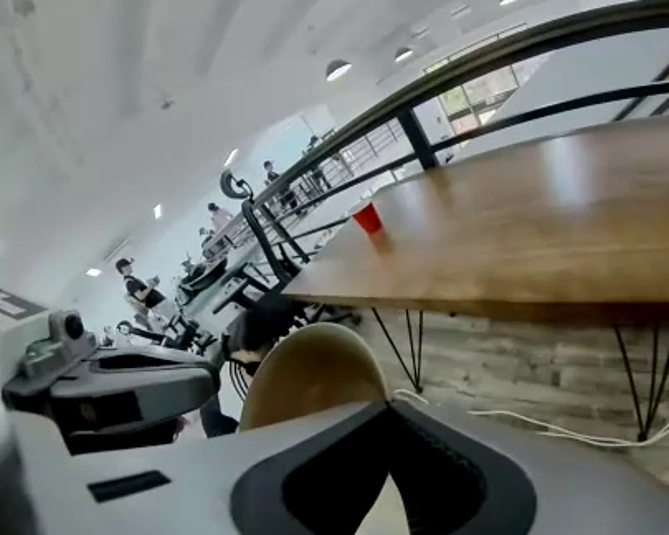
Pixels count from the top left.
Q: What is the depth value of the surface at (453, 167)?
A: About 27.3 in
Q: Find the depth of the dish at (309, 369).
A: About 6.4 in
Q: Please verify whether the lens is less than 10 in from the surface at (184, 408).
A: Yes
